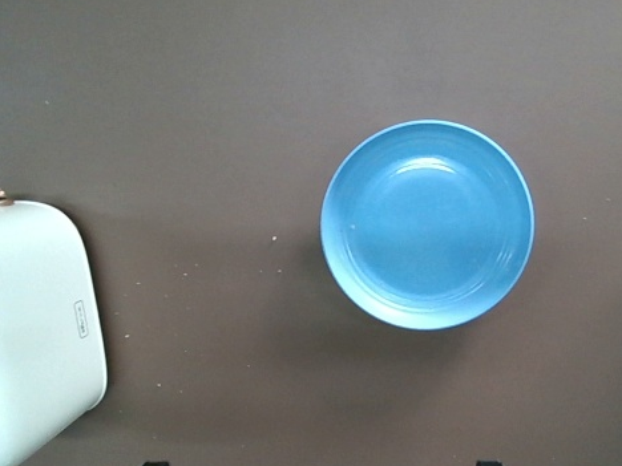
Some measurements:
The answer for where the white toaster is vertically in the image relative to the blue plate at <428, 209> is down.
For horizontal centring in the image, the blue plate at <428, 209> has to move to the left.
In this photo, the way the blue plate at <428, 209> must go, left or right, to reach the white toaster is left.
